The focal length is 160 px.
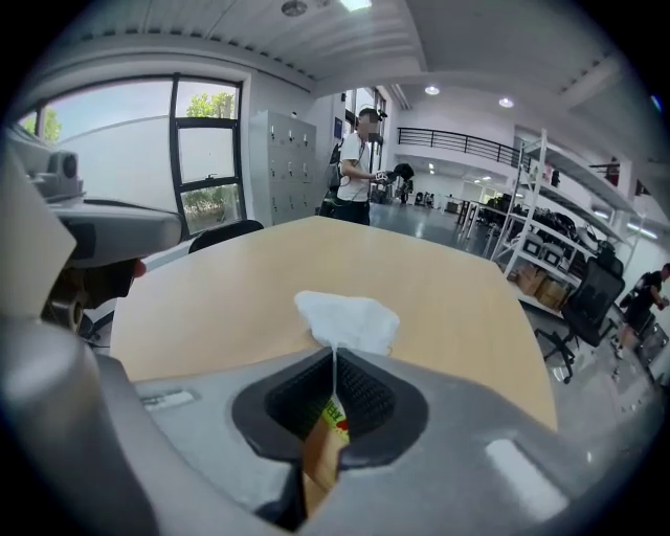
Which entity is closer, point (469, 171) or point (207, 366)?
point (207, 366)

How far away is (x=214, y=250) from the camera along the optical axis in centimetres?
47.0

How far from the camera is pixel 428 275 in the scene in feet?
1.383

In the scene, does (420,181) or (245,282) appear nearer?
(245,282)

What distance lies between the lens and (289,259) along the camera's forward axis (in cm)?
45.7

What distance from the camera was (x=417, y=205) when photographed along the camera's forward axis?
4506mm

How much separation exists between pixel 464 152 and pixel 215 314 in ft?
20.059

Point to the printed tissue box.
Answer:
(325, 433)

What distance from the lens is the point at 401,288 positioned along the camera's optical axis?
0.366 meters

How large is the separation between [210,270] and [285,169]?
1.889 meters

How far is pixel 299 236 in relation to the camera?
62.0 centimetres

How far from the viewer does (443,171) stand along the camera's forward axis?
3.823m

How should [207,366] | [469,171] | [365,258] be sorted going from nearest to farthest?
[207,366]
[365,258]
[469,171]

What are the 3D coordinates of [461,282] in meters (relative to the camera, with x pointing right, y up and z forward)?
(0.365, -0.037, 0.400)

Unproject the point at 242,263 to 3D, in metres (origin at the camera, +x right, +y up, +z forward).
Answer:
(-0.275, 0.018, 0.419)

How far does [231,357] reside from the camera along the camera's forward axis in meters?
0.192

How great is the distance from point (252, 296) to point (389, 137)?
18.414ft

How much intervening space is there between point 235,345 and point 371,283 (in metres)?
0.309
